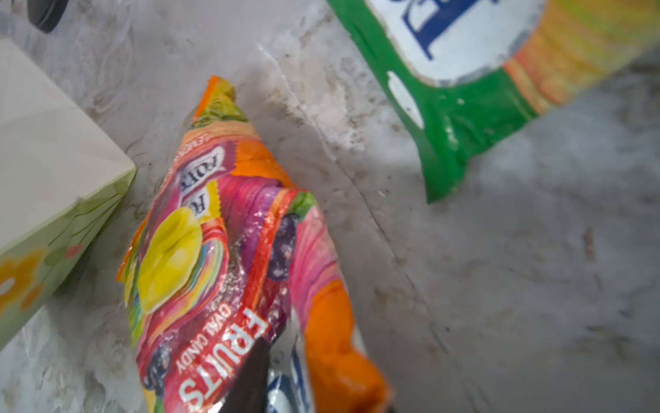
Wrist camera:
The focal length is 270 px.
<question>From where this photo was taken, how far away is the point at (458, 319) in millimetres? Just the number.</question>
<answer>97</answer>
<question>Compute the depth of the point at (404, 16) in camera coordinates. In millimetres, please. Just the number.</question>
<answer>84</answer>
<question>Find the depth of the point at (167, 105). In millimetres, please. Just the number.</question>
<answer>184</answer>
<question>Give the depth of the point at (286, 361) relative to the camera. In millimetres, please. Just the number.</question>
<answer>79</answer>
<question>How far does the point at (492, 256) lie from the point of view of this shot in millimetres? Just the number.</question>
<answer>95</answer>
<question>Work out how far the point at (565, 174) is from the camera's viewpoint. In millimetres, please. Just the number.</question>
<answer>89</answer>
